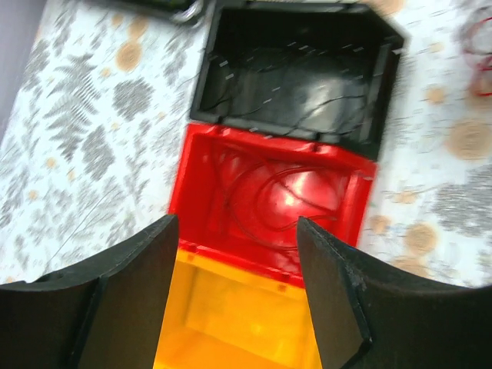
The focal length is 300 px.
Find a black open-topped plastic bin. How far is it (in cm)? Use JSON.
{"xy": [303, 71], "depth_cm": 33.3}
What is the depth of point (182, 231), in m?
0.29
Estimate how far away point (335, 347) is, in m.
0.09
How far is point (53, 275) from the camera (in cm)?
7.5
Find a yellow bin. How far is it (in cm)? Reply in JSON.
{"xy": [231, 318], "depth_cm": 34.4}
